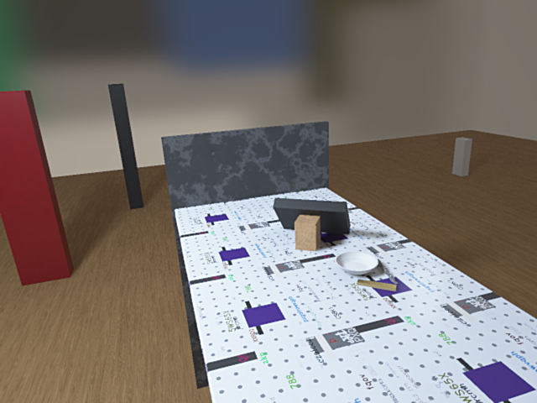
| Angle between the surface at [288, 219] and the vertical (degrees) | 42 |
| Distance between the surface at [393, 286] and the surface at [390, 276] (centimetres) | 4 |
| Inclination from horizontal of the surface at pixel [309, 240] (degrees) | 90 |
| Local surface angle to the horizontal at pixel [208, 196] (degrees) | 90 |
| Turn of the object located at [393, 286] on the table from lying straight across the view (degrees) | 23 |
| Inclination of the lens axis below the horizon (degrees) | 19 |
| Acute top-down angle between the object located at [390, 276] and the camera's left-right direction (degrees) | 84 |
